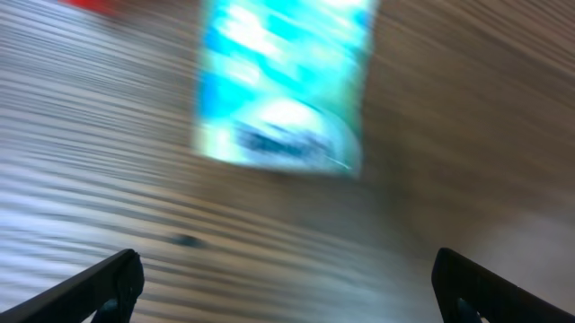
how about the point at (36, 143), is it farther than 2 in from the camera Yep.
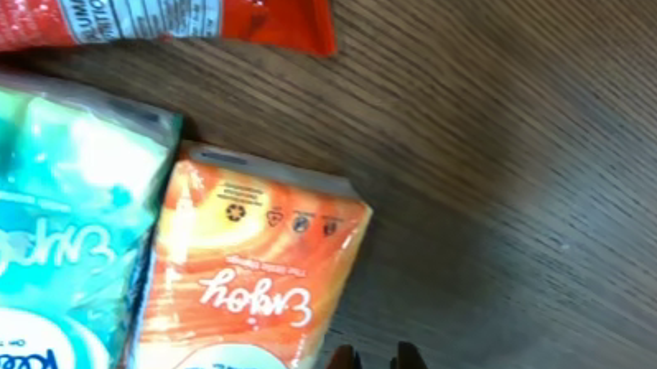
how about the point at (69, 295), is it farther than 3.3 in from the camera Yep.
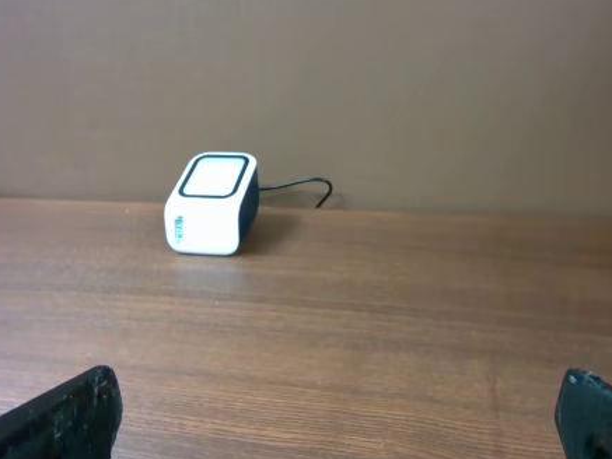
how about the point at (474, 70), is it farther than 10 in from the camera Yep.
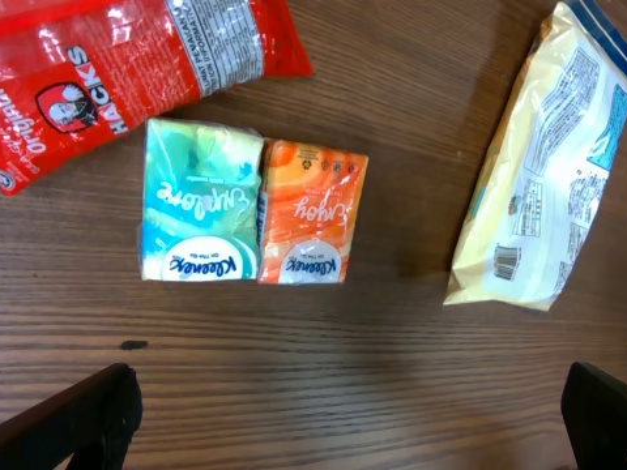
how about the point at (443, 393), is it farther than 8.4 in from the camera Yep.
